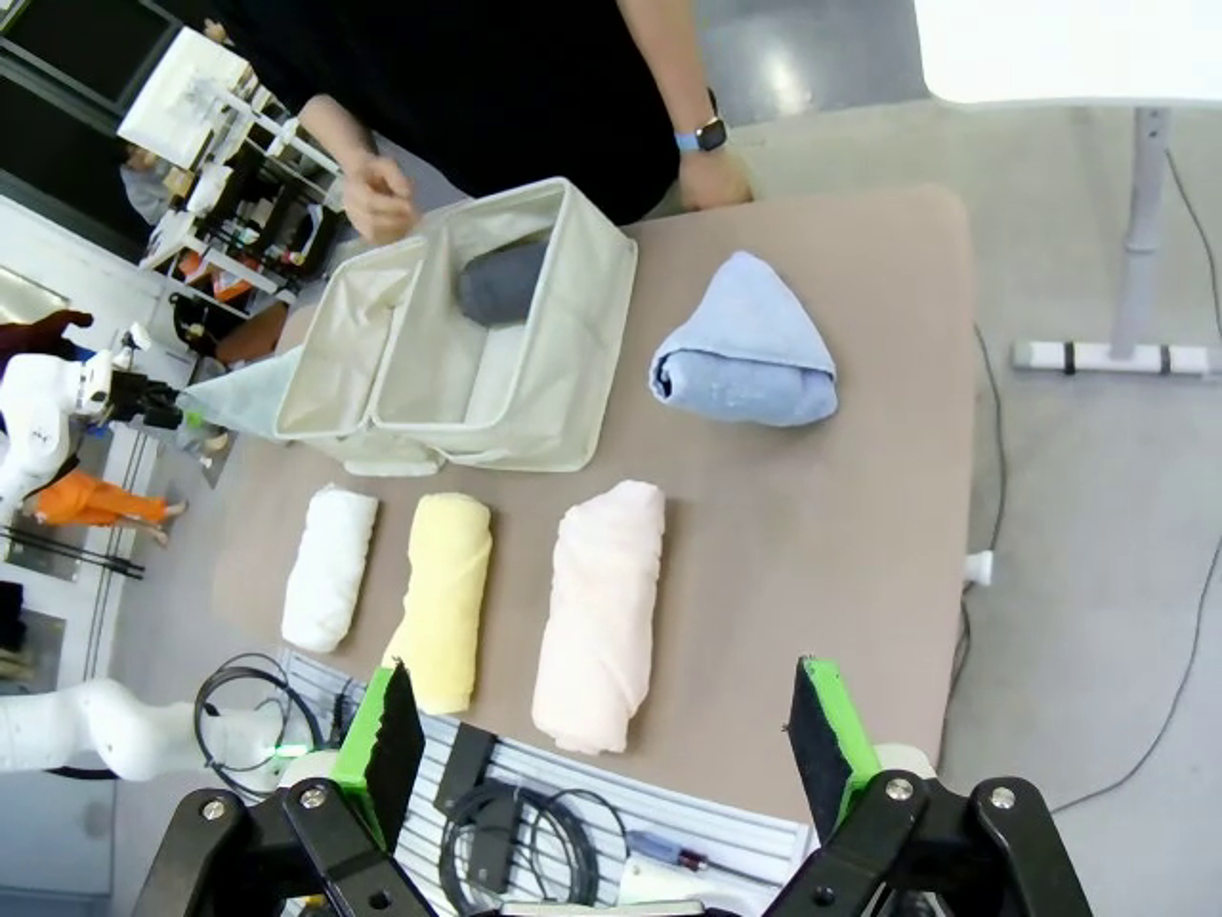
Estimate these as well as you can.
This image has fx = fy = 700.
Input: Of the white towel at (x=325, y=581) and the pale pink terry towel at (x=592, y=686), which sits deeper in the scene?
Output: The white towel is farther.
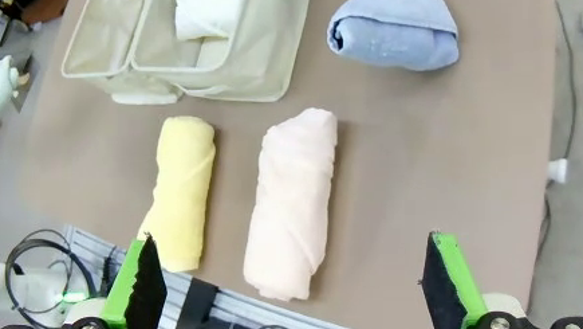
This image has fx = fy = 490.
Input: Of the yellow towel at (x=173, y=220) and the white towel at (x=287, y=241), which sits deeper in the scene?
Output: The yellow towel is farther.
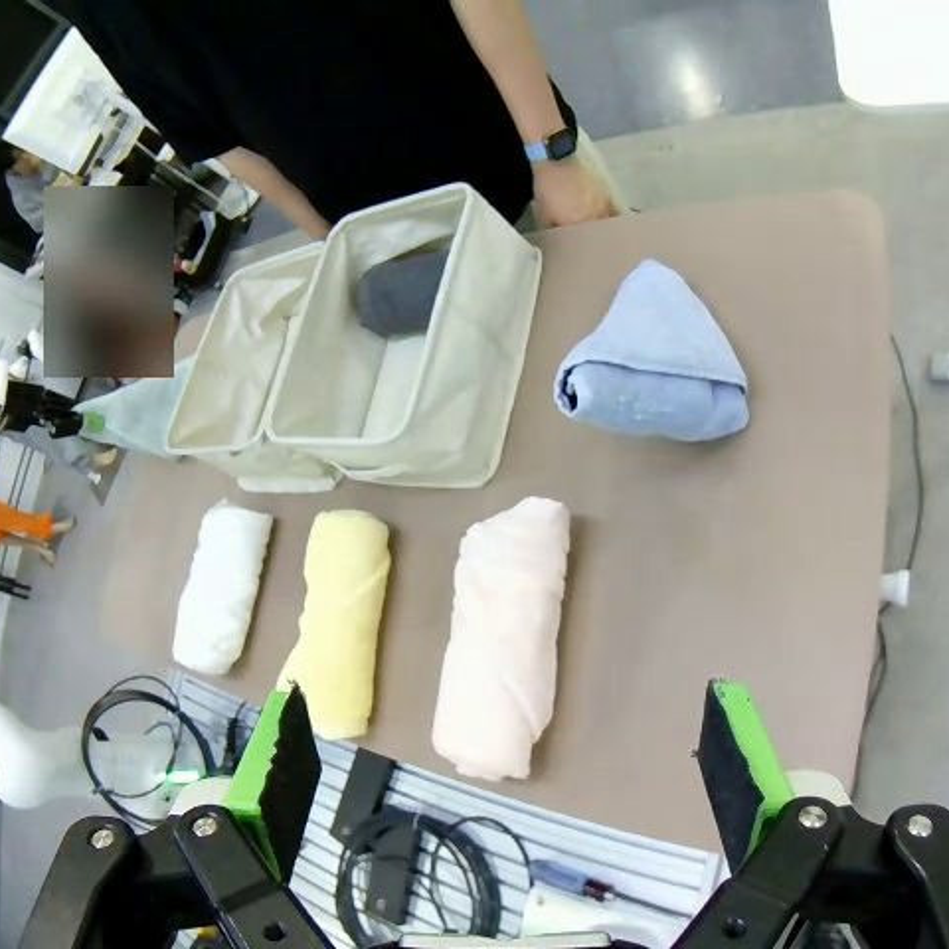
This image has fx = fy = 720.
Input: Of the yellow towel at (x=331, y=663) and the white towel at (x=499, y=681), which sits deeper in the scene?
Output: The yellow towel is farther.
